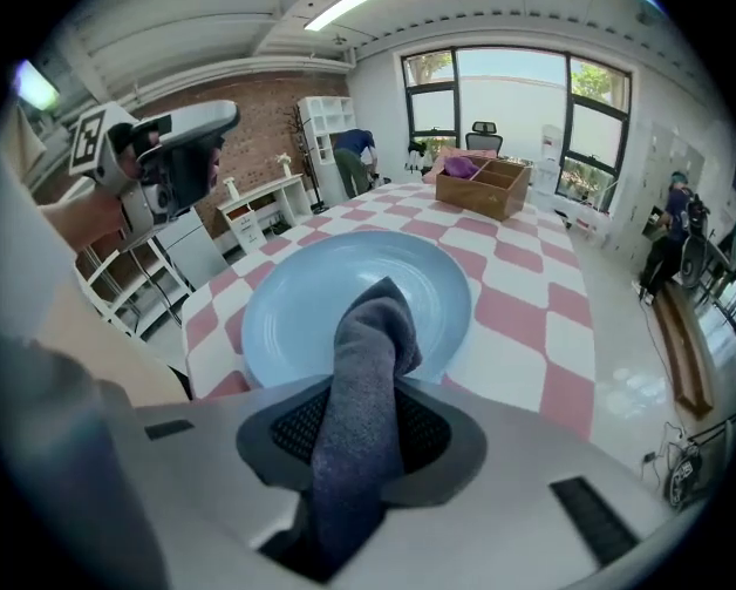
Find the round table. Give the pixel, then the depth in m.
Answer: This image doesn't seem to have a round table in it.
Locate the plate and estimate the distance from the camera (m).
Answer: <292, 304>, 0.2 meters
distance camera pixel <280, 231>
Roughly is fine.
Answer: Looks like 2.5 meters.
